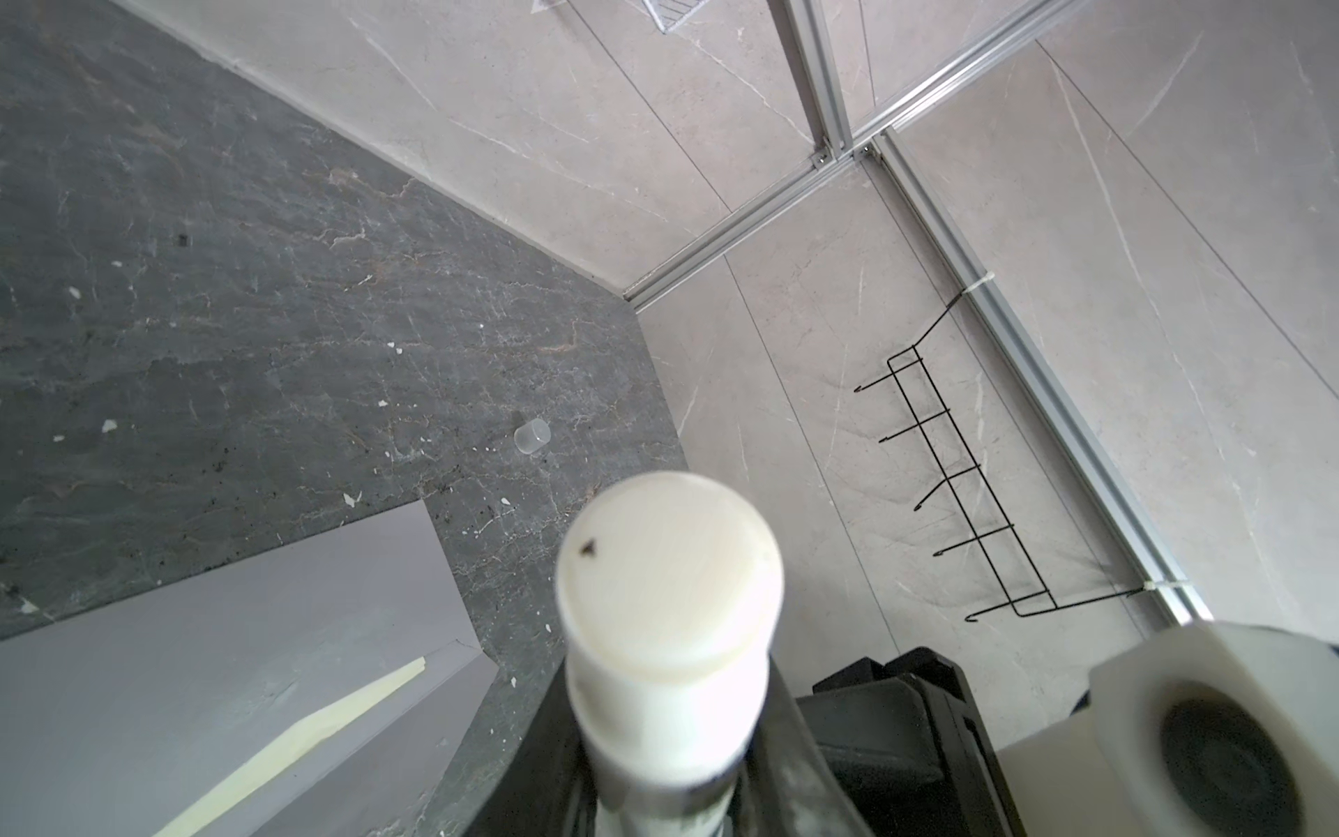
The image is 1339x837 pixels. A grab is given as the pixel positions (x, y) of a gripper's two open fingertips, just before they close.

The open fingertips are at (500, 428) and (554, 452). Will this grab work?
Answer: Yes

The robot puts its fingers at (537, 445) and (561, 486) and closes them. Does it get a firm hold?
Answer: No

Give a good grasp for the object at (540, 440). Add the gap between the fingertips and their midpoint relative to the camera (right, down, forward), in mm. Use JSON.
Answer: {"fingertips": [[516, 418], [541, 460]], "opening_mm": 45, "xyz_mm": [-138, 39, 459]}

